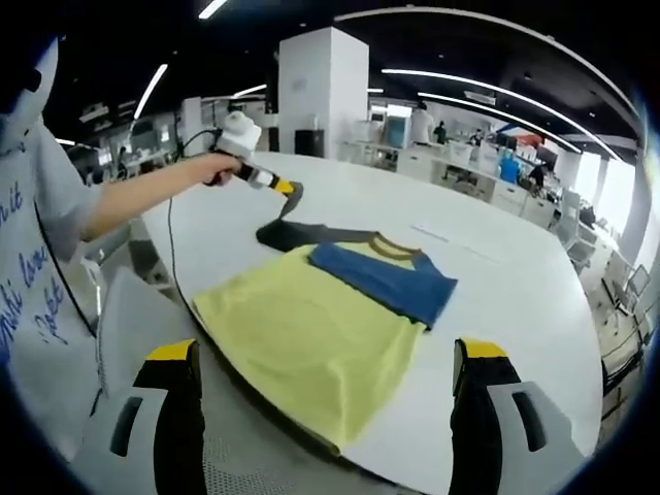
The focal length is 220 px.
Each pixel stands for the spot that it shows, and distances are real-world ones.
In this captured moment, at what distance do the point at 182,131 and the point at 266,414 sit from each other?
23.477 feet

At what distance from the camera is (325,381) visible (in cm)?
24.3

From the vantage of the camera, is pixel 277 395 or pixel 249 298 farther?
pixel 249 298

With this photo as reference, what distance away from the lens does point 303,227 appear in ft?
1.921

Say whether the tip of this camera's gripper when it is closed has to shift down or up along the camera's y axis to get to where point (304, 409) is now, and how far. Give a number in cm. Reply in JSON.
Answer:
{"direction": "down", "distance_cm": 13.8}

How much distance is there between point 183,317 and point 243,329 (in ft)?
0.415

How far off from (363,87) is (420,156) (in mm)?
1723

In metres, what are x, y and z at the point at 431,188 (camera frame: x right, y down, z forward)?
(0.524, -0.302, 0.972)

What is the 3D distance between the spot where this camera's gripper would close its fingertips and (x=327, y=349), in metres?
0.183

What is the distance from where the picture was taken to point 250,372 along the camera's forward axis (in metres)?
0.248

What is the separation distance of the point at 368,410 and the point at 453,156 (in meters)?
2.500

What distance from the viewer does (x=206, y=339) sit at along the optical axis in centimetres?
29.0

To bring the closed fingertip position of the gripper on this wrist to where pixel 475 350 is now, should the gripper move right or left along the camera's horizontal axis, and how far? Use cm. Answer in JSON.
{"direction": "right", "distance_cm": 6.3}

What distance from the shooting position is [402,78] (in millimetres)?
4401

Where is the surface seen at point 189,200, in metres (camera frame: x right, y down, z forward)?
(-0.587, -0.206, 0.787)

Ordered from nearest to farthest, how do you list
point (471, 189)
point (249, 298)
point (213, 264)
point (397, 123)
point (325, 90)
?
point (249, 298) → point (213, 264) → point (397, 123) → point (325, 90) → point (471, 189)

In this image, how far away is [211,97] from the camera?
4.777m

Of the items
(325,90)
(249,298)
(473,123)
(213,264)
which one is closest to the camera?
(249,298)

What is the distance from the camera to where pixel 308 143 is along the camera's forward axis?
2.659 metres

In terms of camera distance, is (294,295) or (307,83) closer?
(294,295)

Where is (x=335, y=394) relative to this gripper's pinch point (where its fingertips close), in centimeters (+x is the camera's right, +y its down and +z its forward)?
(0.0, 12.4, 9.8)

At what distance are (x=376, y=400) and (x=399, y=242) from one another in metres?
0.401

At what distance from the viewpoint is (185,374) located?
6.5 centimetres

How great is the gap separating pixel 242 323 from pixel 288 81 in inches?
139.68

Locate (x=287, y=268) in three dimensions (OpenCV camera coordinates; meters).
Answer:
(-0.080, 0.041, 0.437)

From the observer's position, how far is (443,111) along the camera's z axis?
15.959 ft
